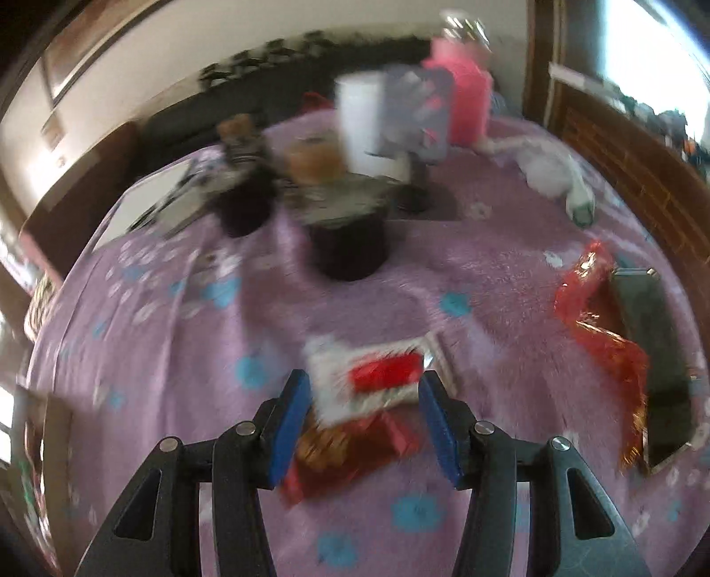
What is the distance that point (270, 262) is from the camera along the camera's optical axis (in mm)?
208

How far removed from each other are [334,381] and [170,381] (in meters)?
0.12

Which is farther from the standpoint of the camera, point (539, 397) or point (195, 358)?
point (195, 358)

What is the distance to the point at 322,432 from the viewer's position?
0.414ft

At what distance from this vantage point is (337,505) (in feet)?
0.37

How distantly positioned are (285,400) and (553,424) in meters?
0.14

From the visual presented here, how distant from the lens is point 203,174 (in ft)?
1.08

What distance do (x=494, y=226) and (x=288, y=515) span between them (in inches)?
9.49

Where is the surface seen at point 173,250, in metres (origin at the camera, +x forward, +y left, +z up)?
(0.244, 0.206, 0.060)

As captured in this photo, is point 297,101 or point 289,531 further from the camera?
point 297,101

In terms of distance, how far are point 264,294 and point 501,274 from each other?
0.542 ft

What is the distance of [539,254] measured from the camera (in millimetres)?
169

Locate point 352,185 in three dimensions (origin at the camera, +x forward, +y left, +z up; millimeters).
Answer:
(163, 6, 77)

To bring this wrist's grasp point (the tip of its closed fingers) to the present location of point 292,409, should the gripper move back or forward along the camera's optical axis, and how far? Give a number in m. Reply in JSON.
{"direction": "back", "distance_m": 0.038}

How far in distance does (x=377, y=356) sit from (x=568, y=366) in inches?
4.83

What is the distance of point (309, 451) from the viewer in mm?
121

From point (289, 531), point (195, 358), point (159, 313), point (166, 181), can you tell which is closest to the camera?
point (289, 531)

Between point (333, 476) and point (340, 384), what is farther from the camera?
point (340, 384)

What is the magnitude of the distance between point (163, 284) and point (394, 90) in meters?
0.27

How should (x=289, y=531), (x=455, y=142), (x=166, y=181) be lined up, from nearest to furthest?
(x=289, y=531) → (x=455, y=142) → (x=166, y=181)

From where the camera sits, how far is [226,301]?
185mm

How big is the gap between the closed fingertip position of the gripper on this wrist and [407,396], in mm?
25

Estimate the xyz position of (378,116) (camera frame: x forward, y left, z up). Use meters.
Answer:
(0.181, -0.013, 0.151)

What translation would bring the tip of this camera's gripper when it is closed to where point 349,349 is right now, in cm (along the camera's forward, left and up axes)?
(2.9, 0.9, 1.1)

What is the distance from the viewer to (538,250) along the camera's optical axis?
172 mm

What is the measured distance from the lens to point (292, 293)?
18.7 cm

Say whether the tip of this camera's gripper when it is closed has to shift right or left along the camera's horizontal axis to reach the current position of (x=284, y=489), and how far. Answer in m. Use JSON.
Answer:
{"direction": "left", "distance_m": 0.042}
